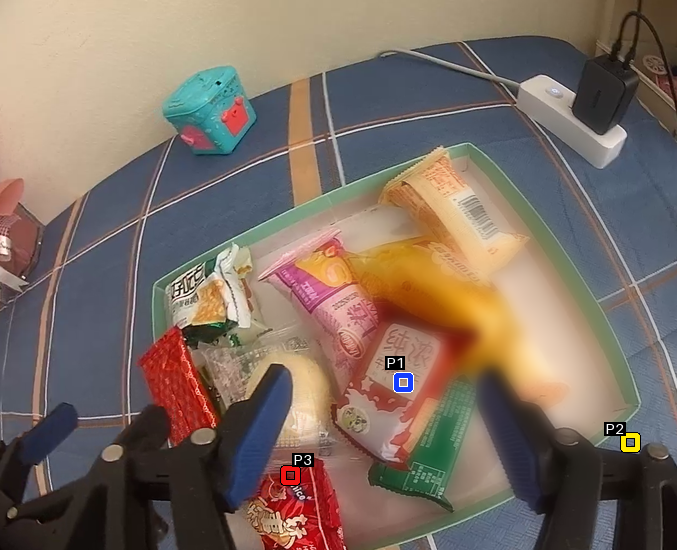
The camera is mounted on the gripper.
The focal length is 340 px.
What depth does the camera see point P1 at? 6.0 inches
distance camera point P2 5.4 inches
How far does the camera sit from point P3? 6.4 inches
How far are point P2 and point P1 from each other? 6.7 inches
